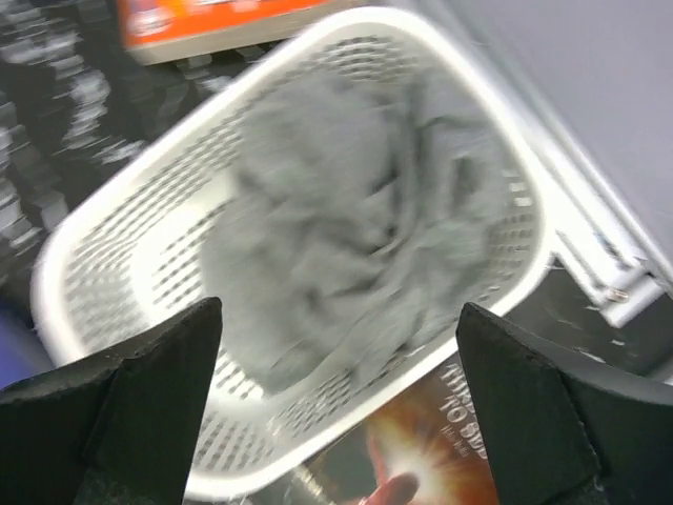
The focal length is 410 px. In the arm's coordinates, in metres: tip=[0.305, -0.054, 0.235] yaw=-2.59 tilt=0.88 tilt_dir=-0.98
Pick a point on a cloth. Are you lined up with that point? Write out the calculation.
Cloth: pixel (347, 253)
Where the gripper would land if lowered straight down: (347, 289)
Error right in the image ~ 0.000 m
Error up in the image ~ 0.023 m
Image right, in the arm's axes = (cos(yaw), sin(yaw)) = (cos(-2.59), sin(-2.59)) = (-0.852, -0.524)
Image up, in the arm's axes = (-sin(yaw), cos(yaw)) = (0.524, -0.852)
Move = error right * image right + error up * image up = 0.000 * (-0.852, -0.524) + 0.023 * (0.524, -0.852) = (0.012, -0.020) m
Target = tip + move = (0.305, -0.054) + (0.012, -0.020) = (0.317, -0.074) m
Length of the move = sqrt(0.012**2 + (-0.020)**2) = 0.023 m
Lined up (within 0.02 m)? 0.023 >= 0.02, so no
